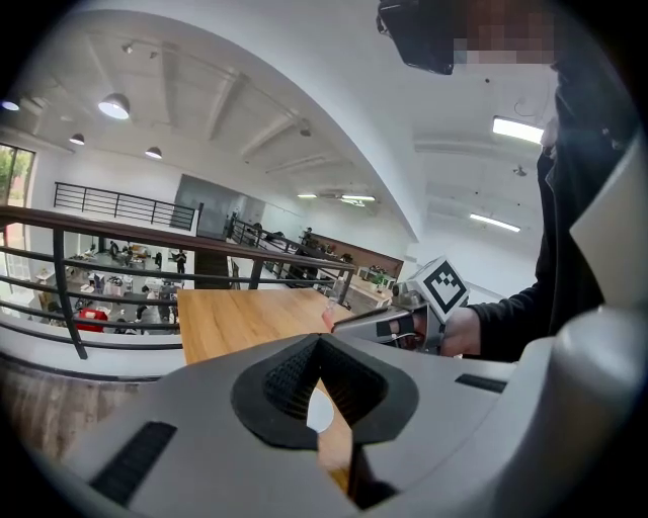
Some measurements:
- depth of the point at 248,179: 4.75 m
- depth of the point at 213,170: 3.87 m
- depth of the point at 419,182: 2.44 m
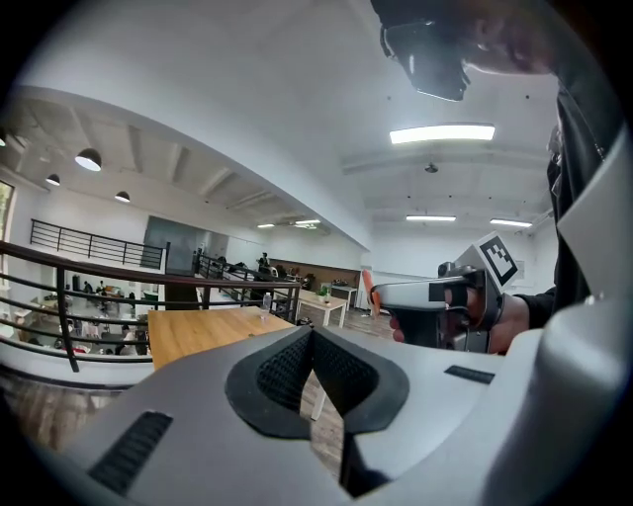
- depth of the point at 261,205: 4.84 m
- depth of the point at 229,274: 3.31 m
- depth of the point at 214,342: 0.64 m
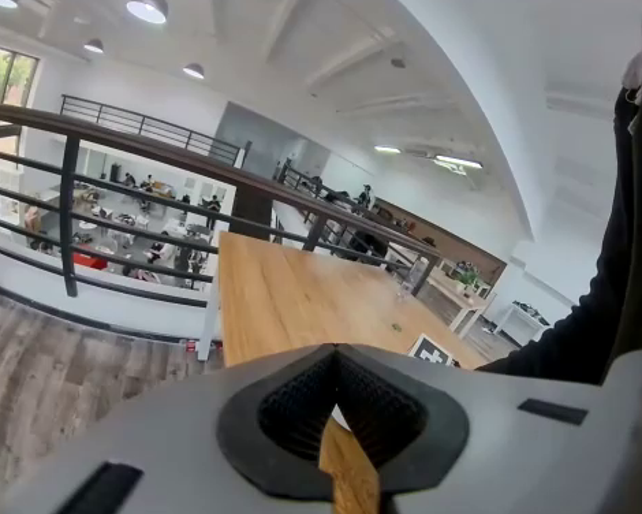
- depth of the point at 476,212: 3.72 m
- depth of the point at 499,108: 0.96 m
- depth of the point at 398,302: 0.87 m
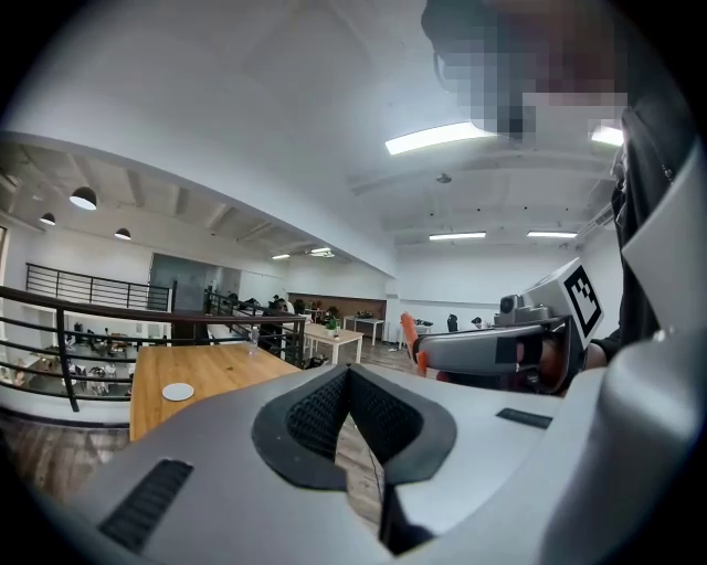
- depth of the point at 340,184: 2.36 m
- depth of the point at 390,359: 3.19 m
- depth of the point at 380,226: 3.52 m
